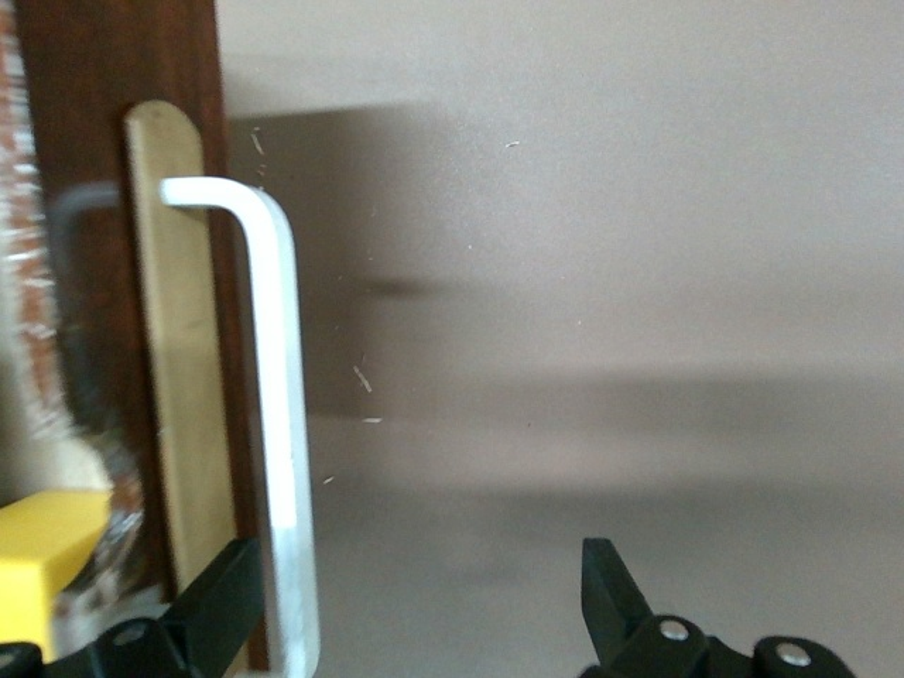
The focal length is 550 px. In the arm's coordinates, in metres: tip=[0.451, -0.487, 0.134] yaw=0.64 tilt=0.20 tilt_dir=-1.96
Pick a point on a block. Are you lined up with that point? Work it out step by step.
Block: at (43, 543)
Spot straight below the gripper: (481, 410)
Gap right in the image ≈ -0.105 m
Gap up in the image ≈ 0.008 m (as if seen from straight overhead; perspective puts the point's pixel below the landing spot)
Image right, in the arm's axes = (cos(yaw), sin(yaw)) = (cos(0.64), sin(0.64)) = (0.802, 0.597)
Image up, in the arm's axes = (-sin(yaw), cos(yaw)) = (-0.597, 0.802)
Move = gap right × image right + gap up × image up = -0.105 × (0.802, 0.597) + 0.008 × (-0.597, 0.802) = (-0.089, -0.056) m
Target = tip + move = (0.451, -0.487) + (-0.089, -0.056) = (0.362, -0.543) m
Distance to move = √((-0.089)² + (-0.056)²) = 0.105 m
Lined up (within 0.02 m)? 0.105 ≥ 0.02, so no
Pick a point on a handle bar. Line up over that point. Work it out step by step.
Handle bar: at (280, 425)
Spot straight below the gripper: (481, 410)
Gap right in the image ≈ -0.037 m
Gap up in the image ≈ 0.040 m (as if seen from straight overhead; perspective puts the point's pixel below the landing spot)
Image right, in the arm's axes = (cos(yaw), sin(yaw)) = (cos(0.64), sin(0.64)) = (0.802, 0.597)
Image up, in the arm's axes = (-sin(yaw), cos(yaw)) = (-0.597, 0.802)
Move = gap right × image right + gap up × image up = -0.037 × (0.802, 0.597) + 0.040 × (-0.597, 0.802) = (-0.054, 0.010) m
Target = tip + move = (0.451, -0.487) + (-0.054, 0.010) = (0.397, -0.477) m
Distance to move = √((-0.054)² + 0.010²) = 0.055 m
Lined up before the move (within 0.02 m)? 0.055 ≥ 0.02, so no
